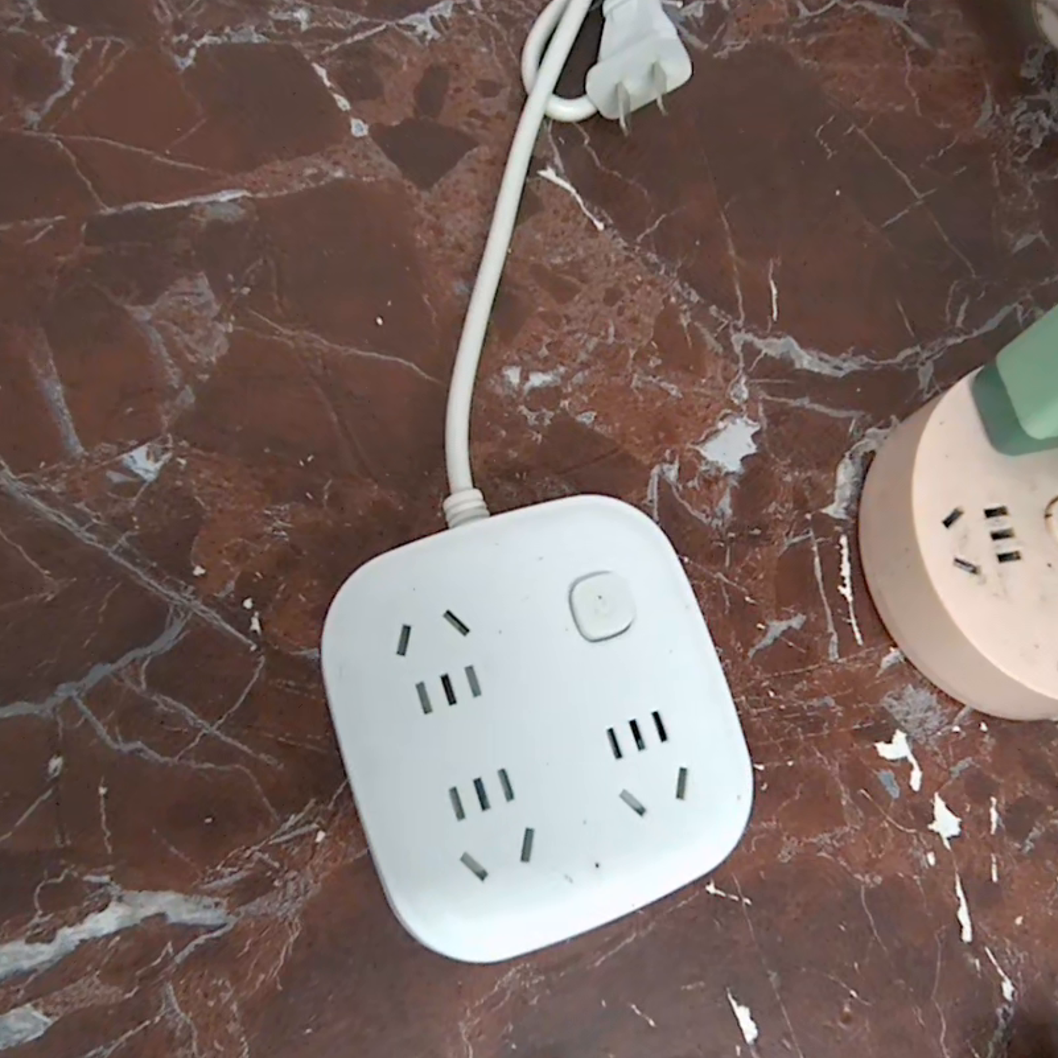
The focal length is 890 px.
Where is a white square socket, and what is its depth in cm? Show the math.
Location: (547, 765)
Edges: (352, 786), (719, 664)
Apparent span = sqrt((719 - 352)**2 + (786 - 664)**2) = 387 px
Physical span ~ 9.7 cm
Depth = focal length * physical span / apparent span = 890 * 9.7 / 387 = 22.3 cm
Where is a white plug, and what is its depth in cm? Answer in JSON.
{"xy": [645, 60], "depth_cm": 27.4}
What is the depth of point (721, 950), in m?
0.25
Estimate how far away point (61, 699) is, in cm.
23.0
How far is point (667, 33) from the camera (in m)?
0.27
